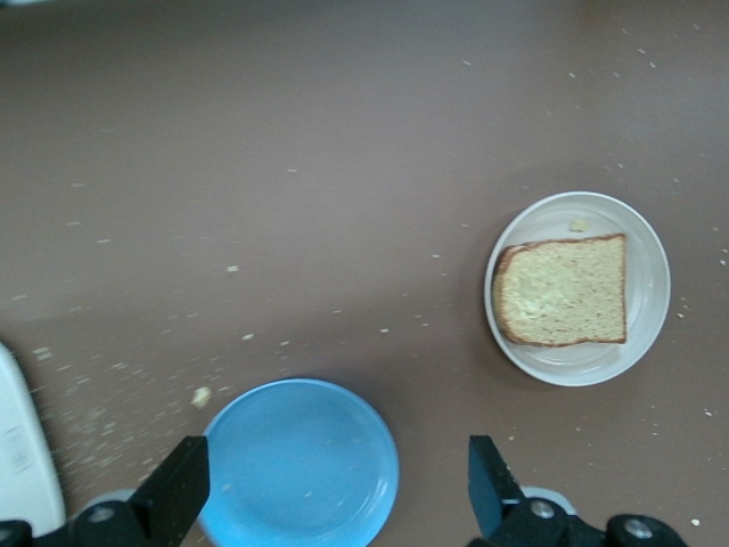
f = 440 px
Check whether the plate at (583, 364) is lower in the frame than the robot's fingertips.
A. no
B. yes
A. no
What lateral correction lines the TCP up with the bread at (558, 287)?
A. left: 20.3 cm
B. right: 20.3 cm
B. right: 20.3 cm
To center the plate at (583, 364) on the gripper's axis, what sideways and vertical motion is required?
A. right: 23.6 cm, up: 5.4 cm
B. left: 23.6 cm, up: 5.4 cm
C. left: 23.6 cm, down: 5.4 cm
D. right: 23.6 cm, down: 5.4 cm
D. right: 23.6 cm, down: 5.4 cm
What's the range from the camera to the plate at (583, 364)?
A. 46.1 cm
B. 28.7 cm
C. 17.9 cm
A. 46.1 cm
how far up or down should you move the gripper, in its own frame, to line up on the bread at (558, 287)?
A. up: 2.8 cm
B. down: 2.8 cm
A. up: 2.8 cm
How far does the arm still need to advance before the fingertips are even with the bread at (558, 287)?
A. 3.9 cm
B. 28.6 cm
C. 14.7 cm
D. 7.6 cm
B. 28.6 cm
